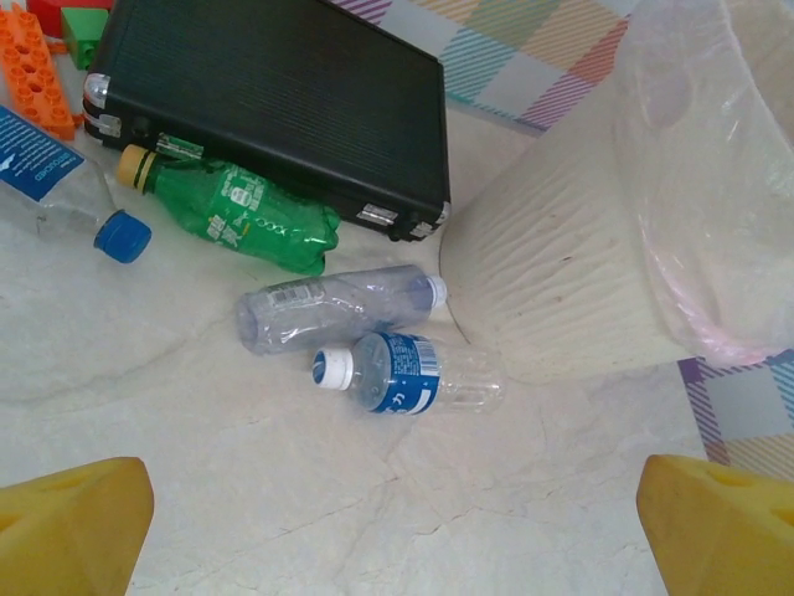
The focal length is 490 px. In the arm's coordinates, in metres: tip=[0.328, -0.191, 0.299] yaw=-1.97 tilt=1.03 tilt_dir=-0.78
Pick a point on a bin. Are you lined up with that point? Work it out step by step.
Bin: pixel (558, 287)
Spot straight below the gripper: (158, 526)
Offset right in the image ~ 0.231 m
Offset up in the image ~ 0.166 m
Image right, in the arm's axes = (cos(yaw), sin(yaw)) = (cos(-1.97), sin(-1.97)) = (-0.389, -0.921)
Image up, in the arm's axes = (-sin(yaw), cos(yaw)) = (0.921, -0.389)
Move = offset right * image right + offset up * image up = 0.231 * (-0.389, -0.921) + 0.166 * (0.921, -0.389) = (0.063, -0.277) m
New position = tip + move = (0.328, -0.191) + (0.063, -0.277) = (0.391, -0.468) m
Distance to move = sqrt(0.063**2 + (-0.277)**2) = 0.284 m
Lined up (within 0.02 m)? 0.284 >= 0.02, so no
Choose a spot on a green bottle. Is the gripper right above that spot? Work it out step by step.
Green bottle: pixel (254, 221)
Spot straight below the gripper: (158, 526)
Offset right in the image ~ 0.017 m
Offset up in the image ~ 0.199 m
Image right, in the arm's axes = (cos(yaw), sin(yaw)) = (cos(-1.97), sin(-1.97)) = (-0.389, -0.921)
Image up, in the arm's axes = (-sin(yaw), cos(yaw)) = (0.921, -0.389)
Move = offset right * image right + offset up * image up = 0.017 * (-0.389, -0.921) + 0.199 * (0.921, -0.389) = (0.177, -0.093) m
New position = tip + move = (0.328, -0.191) + (0.177, -0.093) = (0.505, -0.284) m
Distance to move = sqrt(0.177**2 + (-0.093)**2) = 0.200 m
Lined up (within 0.02 m)? 0.200 >= 0.02, so no
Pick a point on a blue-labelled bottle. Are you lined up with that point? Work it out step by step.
Blue-labelled bottle: pixel (410, 375)
Spot straight below the gripper: (158, 526)
Offset right in the image ~ 0.143 m
Offset up in the image ~ 0.103 m
Image right, in the arm's axes = (cos(yaw), sin(yaw)) = (cos(-1.97), sin(-1.97)) = (-0.389, -0.921)
Image up, in the arm's axes = (-sin(yaw), cos(yaw)) = (0.921, -0.389)
Move = offset right * image right + offset up * image up = 0.143 * (-0.389, -0.921) + 0.103 * (0.921, -0.389) = (0.039, -0.172) m
New position = tip + move = (0.328, -0.191) + (0.039, -0.172) = (0.367, -0.363) m
Distance to move = sqrt(0.039**2 + (-0.172)**2) = 0.176 m
Lined up (within 0.02 m)? 0.176 >= 0.02, so no
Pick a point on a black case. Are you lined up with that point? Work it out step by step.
Black case: pixel (274, 99)
Spot straight below the gripper: (158, 526)
Offset right in the image ~ 0.013 m
Offset up in the image ~ 0.306 m
Image right, in the arm's axes = (cos(yaw), sin(yaw)) = (cos(-1.97), sin(-1.97)) = (-0.389, -0.921)
Image up, in the arm's axes = (-sin(yaw), cos(yaw)) = (0.921, -0.389)
Move = offset right * image right + offset up * image up = 0.013 * (-0.389, -0.921) + 0.306 * (0.921, -0.389) = (0.277, -0.131) m
New position = tip + move = (0.328, -0.191) + (0.277, -0.131) = (0.605, -0.322) m
Distance to move = sqrt(0.277**2 + (-0.131)**2) = 0.306 m
Lined up (within 0.02 m)? 0.306 >= 0.02, so no
